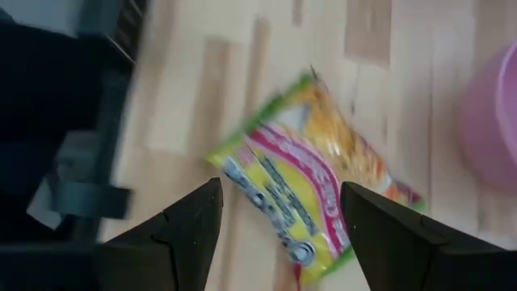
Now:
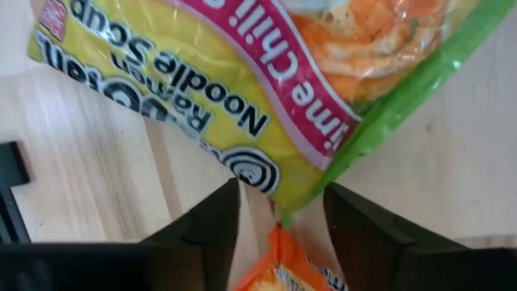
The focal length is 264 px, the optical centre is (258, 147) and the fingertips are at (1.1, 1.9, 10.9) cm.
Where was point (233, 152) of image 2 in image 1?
[300, 241]
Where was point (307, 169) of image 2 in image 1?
[329, 259]
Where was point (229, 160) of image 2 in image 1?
[295, 245]
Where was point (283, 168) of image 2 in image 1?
[318, 255]
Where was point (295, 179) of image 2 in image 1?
[322, 263]
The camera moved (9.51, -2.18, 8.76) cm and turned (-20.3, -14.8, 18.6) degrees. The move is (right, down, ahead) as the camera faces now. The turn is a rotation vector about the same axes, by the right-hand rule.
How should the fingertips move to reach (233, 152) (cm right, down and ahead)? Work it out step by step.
Match in image 1: (300, 241)
Lens distortion: small
Without the rotation = (300, 241) rotated by (20.3, 14.8, -18.6) degrees = (384, 119)
Shift in x = 384 − 233 = 151 px
Pixels from centre = 384 − 258 = 126 px
Depth = (focal length × move right − pixels from centre × move ahead) ÷ shift = (264 × 9.51 − 126 × 8.76) ÷ 151 = (2510.64 − 1103.76) ÷ 151 = 1406.88 ÷ 151 = 9.3 cm
Right of the camera = (x − centre x) × depth ÷ focal length = (233 − 258) × 9.3 ÷ 264 = -0.9 cm
Down from the camera = (y − centre y) × depth ÷ focal length = (152 − 147) × 9.3 ÷ 264 = 0.2 cm
From the fingertips = (right, down, depth) − fingertips = (-0.9, 0.2, 9.3) − (1.1, 1.9, 10.9) = (-2.0, -1.7, -1.6) cm
Between the fingers? no
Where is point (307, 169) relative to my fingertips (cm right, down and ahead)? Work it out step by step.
Match in image 1: (329, 259)
Lens distortion: small
Without the rotation = (329, 259) rotated by (20.3, 14.8, -18.6) degrees = (421, 127)
Shift in x = 421 − 307 = 114 px
Pixels from centre = 421 − 258 = 163 px
Depth = (focal length × move right − pixels from centre × move ahead) ÷ shift = (264 × 9.51 − 163 × 8.76) ÷ 114 = (2510.64 − 1427.88) ÷ 114 = 1082.76 ÷ 114 = 9.5 cm
Right of the camera = (x − centre x) × depth ÷ focal length = (307 − 258) × 9.5 ÷ 264 = 1.8 cm
Down from the camera = (y − centre y) × depth ÷ focal length = (169 − 147) × 9.5 ÷ 264 = 0.8 cm
From the fingertips = (right, down, depth) − fingertips = (1.8, 0.8, 9.5) − (1.1, 1.9, 10.9) = (0.7, -1.1, -1.4) cm
Between the fingers? maybe
